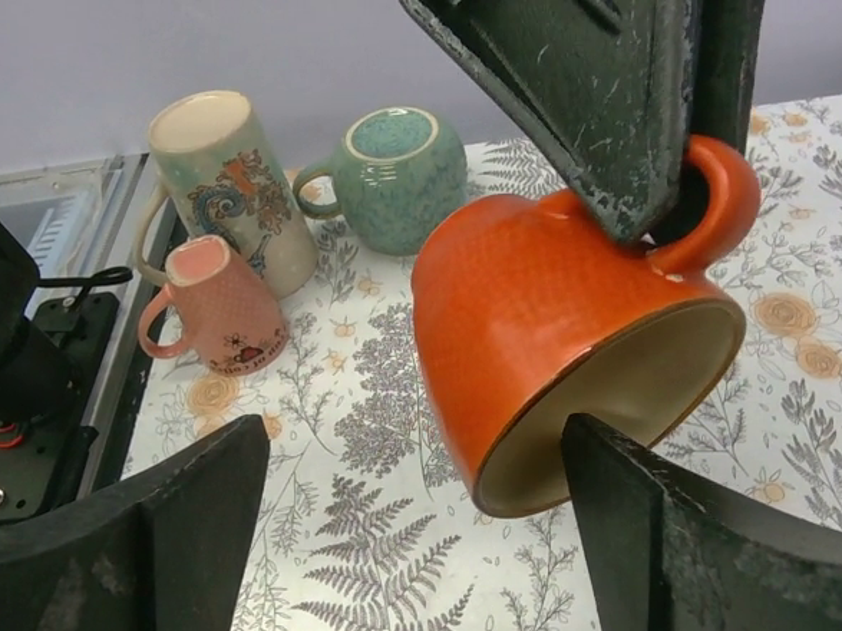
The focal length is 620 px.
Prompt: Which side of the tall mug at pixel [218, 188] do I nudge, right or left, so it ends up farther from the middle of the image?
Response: right

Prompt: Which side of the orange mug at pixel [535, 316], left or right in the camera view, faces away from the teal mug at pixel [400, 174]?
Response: right

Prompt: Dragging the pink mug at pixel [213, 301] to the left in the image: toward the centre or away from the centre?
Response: away from the centre

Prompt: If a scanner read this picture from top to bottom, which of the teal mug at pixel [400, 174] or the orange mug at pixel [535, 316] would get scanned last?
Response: the orange mug

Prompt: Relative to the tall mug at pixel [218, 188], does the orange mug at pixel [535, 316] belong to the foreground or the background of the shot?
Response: the foreground

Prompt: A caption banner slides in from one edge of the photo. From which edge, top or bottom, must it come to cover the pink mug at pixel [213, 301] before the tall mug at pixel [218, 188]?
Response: bottom

